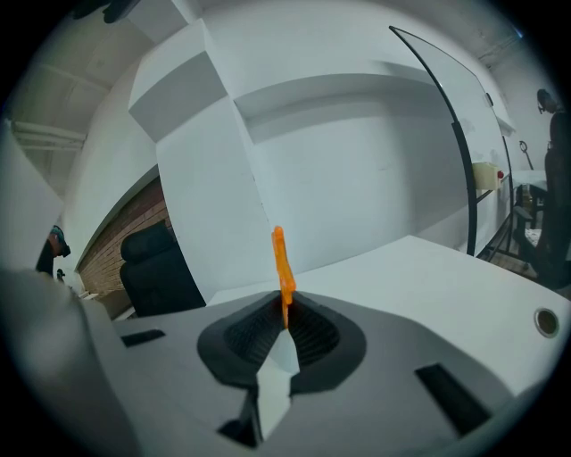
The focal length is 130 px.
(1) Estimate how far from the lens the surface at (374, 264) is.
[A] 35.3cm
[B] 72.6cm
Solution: [A] 35.3cm
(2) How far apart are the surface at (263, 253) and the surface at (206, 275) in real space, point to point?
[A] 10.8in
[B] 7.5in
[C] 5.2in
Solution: [A] 10.8in
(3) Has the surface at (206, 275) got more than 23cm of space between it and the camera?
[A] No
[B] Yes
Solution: [B] Yes
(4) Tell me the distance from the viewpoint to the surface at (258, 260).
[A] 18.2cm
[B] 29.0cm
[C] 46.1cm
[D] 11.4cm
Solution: [C] 46.1cm
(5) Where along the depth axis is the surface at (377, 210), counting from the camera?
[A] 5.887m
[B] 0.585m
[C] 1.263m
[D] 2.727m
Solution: [B] 0.585m
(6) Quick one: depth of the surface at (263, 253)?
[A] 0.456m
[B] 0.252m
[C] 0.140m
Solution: [A] 0.456m
